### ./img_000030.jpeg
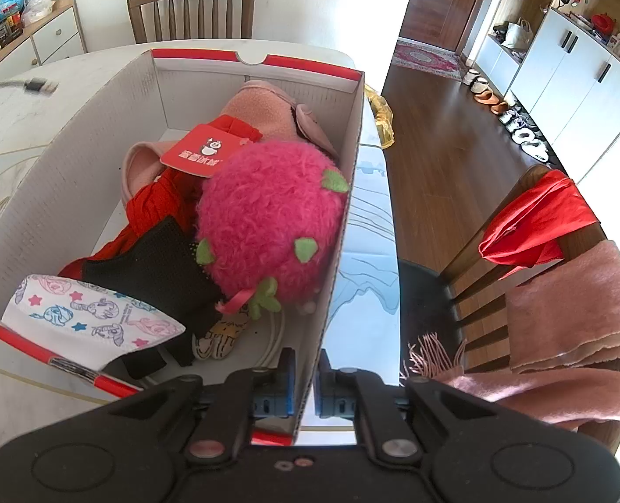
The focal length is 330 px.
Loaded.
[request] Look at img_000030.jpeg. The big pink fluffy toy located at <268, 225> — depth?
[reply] Roughly 14.8 cm.
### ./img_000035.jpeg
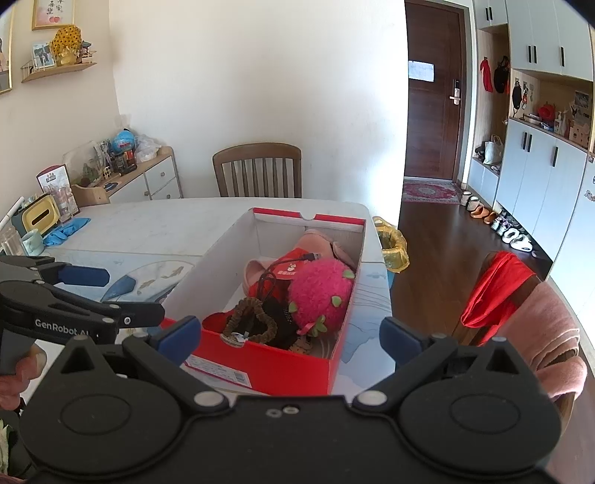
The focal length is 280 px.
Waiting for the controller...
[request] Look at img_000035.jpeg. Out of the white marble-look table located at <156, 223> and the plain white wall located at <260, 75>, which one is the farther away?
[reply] The plain white wall.
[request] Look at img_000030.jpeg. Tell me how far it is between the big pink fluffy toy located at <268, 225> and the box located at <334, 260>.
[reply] Roughly 3.5 cm.
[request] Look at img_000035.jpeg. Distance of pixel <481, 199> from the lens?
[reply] Roughly 227.0 cm.
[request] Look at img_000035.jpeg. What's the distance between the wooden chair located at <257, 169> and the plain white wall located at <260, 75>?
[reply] Roughly 49.3 cm.
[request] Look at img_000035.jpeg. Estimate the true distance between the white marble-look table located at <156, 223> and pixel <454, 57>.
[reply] Roughly 306.1 cm.
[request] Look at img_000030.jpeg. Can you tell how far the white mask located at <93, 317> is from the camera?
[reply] Roughly 14.1 cm.
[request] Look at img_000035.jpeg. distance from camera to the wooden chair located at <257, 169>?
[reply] Roughly 135.4 cm.
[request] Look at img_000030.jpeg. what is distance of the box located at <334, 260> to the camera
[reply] Roughly 15.6 cm.
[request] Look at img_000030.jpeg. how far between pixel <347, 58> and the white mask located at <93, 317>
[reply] Roughly 52.6 cm.
